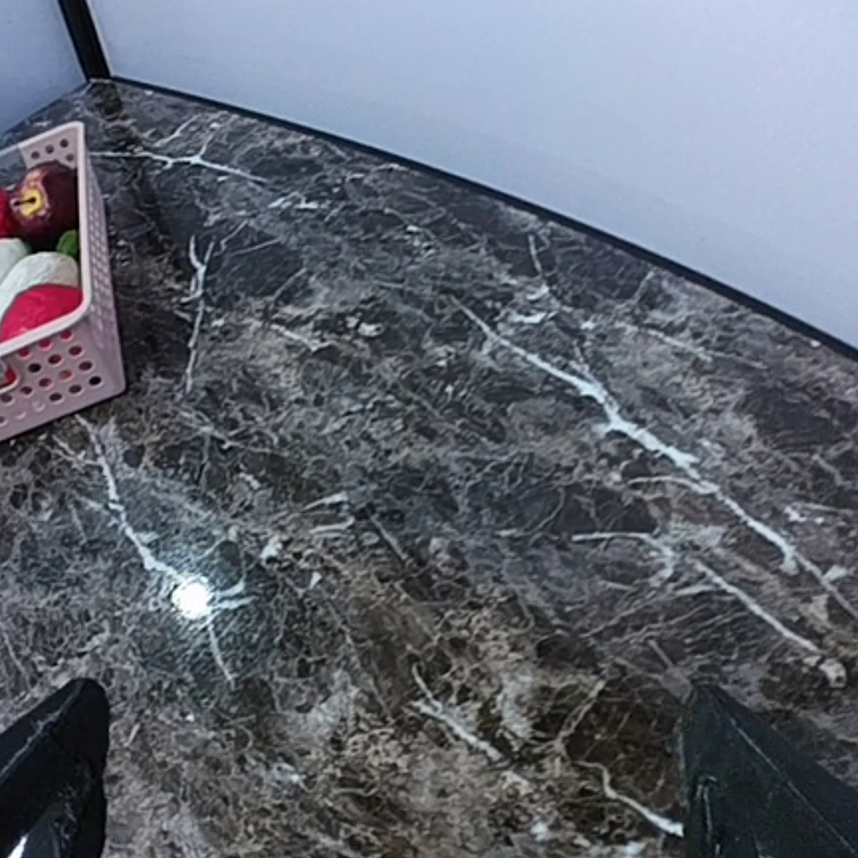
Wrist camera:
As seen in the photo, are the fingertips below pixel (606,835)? no
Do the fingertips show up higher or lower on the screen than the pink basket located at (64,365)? lower
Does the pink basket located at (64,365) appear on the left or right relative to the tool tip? left
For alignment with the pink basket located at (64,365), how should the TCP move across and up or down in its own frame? 20.5 cm left, 6.9 cm down
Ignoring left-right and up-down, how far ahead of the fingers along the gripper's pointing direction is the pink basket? about 29.3 cm
